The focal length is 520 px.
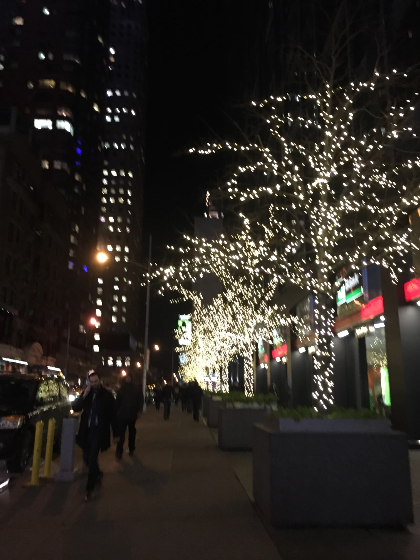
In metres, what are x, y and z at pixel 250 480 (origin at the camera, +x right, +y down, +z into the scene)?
(0.67, 3.37, 8.81)

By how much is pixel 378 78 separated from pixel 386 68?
1.76m

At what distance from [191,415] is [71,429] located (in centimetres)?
2007

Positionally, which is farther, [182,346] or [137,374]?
[182,346]

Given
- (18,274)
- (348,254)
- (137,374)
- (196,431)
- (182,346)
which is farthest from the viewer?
(182,346)

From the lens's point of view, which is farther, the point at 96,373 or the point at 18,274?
the point at 18,274

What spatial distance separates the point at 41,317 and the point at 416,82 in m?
54.6

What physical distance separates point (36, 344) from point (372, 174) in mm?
48701

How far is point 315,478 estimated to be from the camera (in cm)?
581

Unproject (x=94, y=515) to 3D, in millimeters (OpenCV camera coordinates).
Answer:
(-1432, 2912, 6516)

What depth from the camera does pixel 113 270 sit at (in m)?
22.3

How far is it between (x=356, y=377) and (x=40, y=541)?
45.4 feet

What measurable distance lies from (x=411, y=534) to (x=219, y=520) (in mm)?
2129

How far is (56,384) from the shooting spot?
1271cm

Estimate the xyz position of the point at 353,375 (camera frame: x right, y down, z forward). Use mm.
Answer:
(4914, 3277, 17863)

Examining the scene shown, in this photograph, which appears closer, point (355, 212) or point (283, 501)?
point (283, 501)

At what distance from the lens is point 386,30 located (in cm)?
1437

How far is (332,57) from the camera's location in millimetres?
8865

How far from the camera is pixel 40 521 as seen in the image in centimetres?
620

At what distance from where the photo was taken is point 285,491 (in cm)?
579

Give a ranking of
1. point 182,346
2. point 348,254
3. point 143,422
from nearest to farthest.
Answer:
point 348,254
point 143,422
point 182,346

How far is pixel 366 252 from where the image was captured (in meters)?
10.8

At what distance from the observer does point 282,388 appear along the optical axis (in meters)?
29.4
